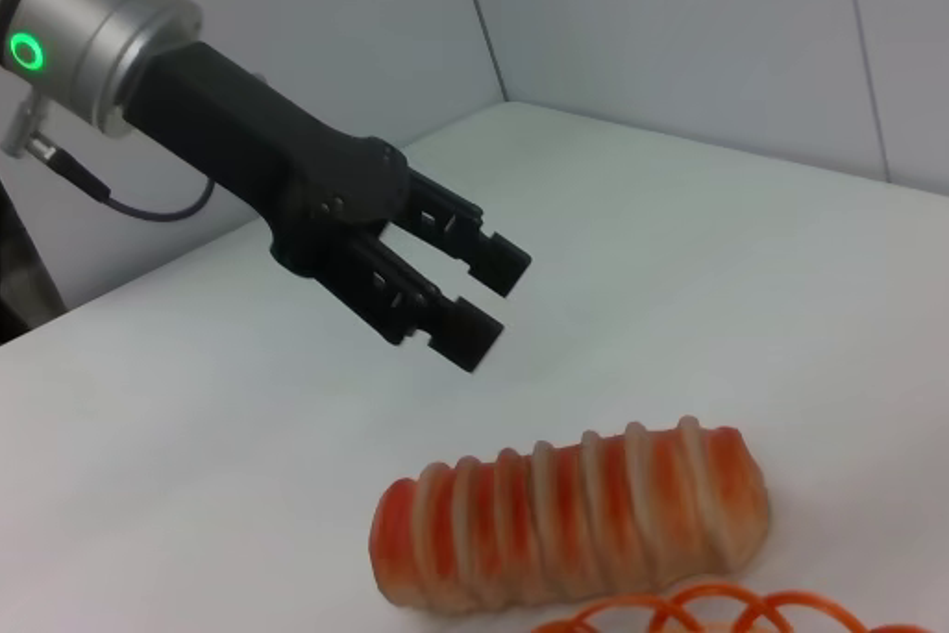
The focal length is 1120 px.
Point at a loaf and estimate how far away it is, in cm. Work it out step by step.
Position in the image: (637, 511)
Endpoints: (370, 557), (763, 485)
Size in pixels = sqrt((763 - 370)^2 + (557 - 485)^2) = 400 px
True size: about 14.4 cm
Distance = focal length * true size / size in pixels = 1120 * 14.4 / 400 = 40.3 cm
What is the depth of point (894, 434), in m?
0.430
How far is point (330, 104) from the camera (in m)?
0.915
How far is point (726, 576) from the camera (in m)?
0.389
